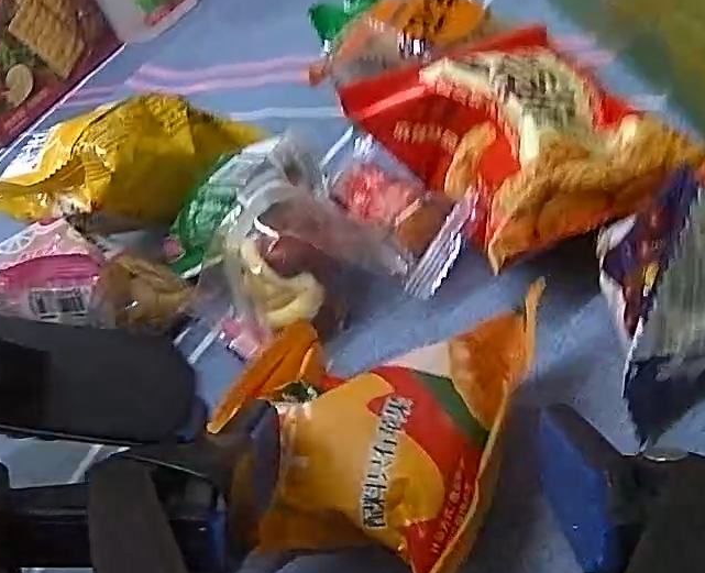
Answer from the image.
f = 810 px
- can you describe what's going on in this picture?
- a bunch of colourful snack packets are scattered over a blue cloth with pink and white stripes. dark gripper parts with some blue on them reach in from the bottom corners, and the shot is a bit blurry.
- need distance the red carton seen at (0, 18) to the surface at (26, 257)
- That's roughly 0.309m.
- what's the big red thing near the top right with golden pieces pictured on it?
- it looks like a bag of snacks.
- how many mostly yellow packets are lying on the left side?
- there's just one over on the left.
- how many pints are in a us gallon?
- eight pints
